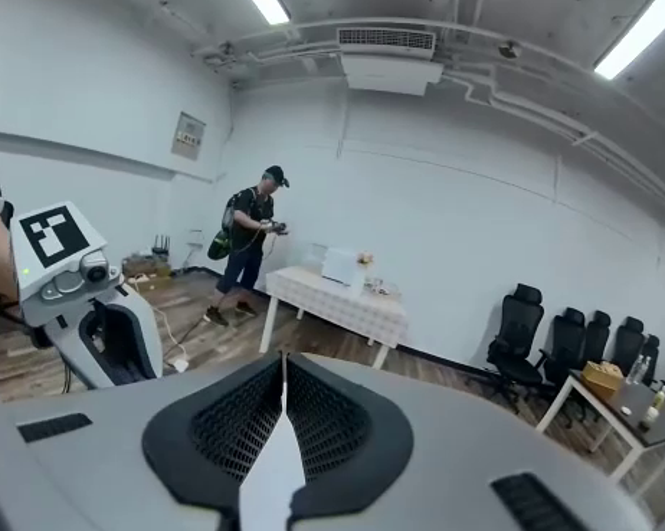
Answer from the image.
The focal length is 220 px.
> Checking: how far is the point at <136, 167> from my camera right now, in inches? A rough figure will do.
64 in
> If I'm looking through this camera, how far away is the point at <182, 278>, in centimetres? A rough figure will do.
251 cm
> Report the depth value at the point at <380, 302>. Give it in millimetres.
1592 mm
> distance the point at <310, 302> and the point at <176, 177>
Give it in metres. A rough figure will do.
2.33 m
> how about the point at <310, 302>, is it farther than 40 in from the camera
Yes
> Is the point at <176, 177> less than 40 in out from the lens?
No
